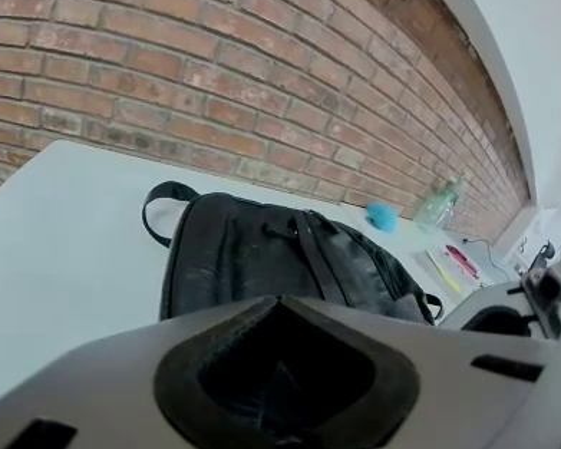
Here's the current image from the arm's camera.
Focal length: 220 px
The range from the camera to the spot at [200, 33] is 0.303m.
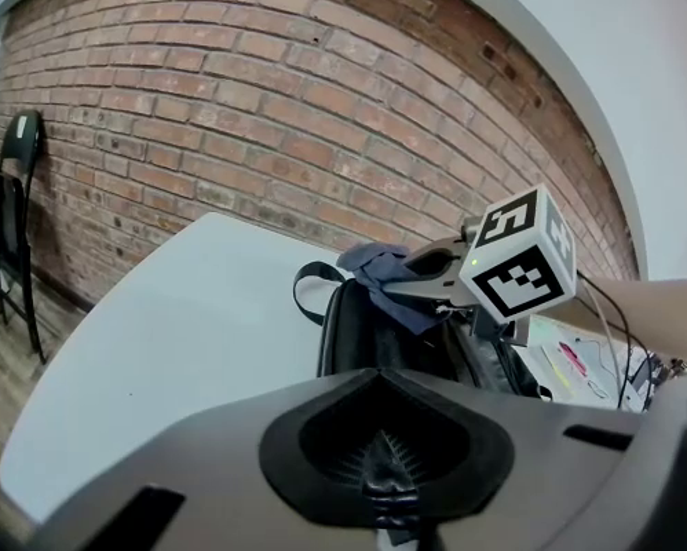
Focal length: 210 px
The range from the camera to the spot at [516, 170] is 0.411m.
